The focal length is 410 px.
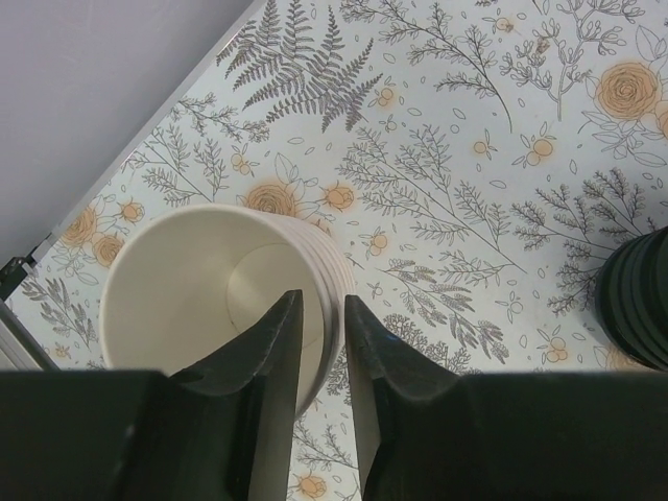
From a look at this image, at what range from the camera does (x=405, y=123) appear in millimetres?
301

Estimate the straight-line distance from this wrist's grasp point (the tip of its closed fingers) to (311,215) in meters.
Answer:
0.169

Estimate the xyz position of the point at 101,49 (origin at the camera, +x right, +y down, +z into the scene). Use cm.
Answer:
(-15.8, -14.4, 28.5)

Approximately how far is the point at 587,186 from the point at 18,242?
0.469m

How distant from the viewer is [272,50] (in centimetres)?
31.9

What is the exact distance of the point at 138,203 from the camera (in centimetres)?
33.7

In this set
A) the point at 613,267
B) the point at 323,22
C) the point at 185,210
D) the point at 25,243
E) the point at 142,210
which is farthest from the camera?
the point at 25,243

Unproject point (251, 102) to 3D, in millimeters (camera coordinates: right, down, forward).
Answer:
(-59, -119, 321)

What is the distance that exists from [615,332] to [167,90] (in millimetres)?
379

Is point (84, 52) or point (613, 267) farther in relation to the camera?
point (84, 52)

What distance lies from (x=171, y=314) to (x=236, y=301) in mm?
53

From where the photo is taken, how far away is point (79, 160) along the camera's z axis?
345 millimetres

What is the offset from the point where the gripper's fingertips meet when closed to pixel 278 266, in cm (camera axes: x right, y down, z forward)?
(-2.5, -1.1, 8.0)

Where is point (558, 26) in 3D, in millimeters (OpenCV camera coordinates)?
(164, -160, 284)

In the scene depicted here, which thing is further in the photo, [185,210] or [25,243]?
[25,243]

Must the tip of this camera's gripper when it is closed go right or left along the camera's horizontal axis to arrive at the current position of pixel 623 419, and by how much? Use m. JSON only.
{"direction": "right", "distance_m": 0.024}

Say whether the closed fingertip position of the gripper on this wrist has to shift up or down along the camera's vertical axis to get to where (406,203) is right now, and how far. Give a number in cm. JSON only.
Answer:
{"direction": "up", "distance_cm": 5.6}

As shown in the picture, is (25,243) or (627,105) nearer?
(627,105)

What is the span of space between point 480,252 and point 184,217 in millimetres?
215

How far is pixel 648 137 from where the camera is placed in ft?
0.899

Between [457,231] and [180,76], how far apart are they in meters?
0.265

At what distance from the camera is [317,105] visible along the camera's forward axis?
1.024 feet

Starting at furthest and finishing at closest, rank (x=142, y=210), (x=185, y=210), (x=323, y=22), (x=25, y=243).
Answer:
(x=25, y=243), (x=142, y=210), (x=323, y=22), (x=185, y=210)

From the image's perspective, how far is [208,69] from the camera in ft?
1.076

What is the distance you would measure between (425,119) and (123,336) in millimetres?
245

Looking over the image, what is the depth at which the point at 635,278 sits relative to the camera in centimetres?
22.6

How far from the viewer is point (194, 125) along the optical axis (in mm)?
329
